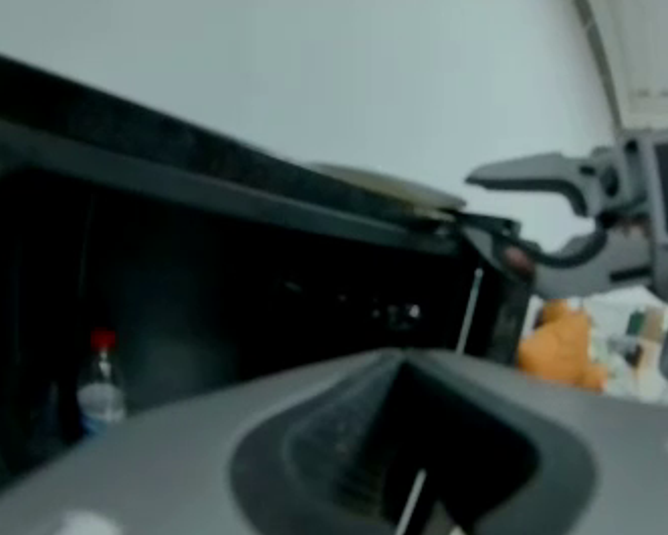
Estimate depth: the spot at pixel (584, 33). In centimetres, please.
Answer: 118 cm
Which object, the spot at pixel (231, 103) or the spot at pixel (531, 95), has more distance to the camera?
Answer: the spot at pixel (531, 95)
what's the real distance the spot at pixel (584, 33) to the spot at pixel (578, 27)
In centimetres, please.
Answer: 17 cm
Out of the spot at pixel (578, 27) and the spot at pixel (493, 243), which is closer in?
Answer: the spot at pixel (493, 243)
Estimate how far from the lens the spot at pixel (138, 326) is. In centimetres, please.
Answer: 39 cm
The spot at pixel (138, 326) and the spot at pixel (231, 103): distance? In centimetres, please.
Answer: 33 cm
If I'm looking through this camera, how far away is the spot at pixel (231, 81)? In centimetres, please.
Answer: 40 cm
